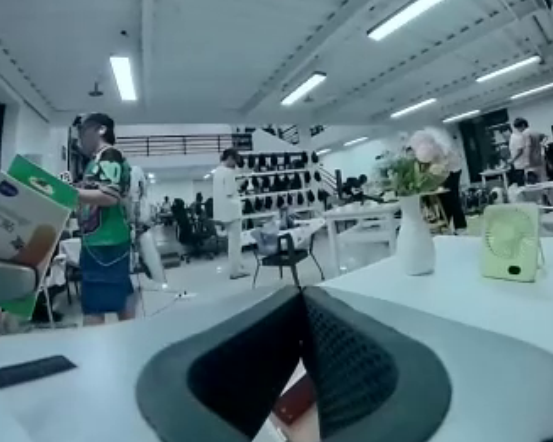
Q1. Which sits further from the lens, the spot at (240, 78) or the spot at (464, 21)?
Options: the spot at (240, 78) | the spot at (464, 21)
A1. the spot at (240, 78)

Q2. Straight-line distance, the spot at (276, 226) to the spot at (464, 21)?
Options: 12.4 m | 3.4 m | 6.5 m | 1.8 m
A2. 3.4 m

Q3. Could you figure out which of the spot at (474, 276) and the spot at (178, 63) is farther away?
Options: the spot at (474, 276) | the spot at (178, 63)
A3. the spot at (178, 63)

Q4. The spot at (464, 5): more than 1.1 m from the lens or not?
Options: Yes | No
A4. Yes

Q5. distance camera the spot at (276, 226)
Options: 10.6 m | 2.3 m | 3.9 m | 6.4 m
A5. 2.3 m

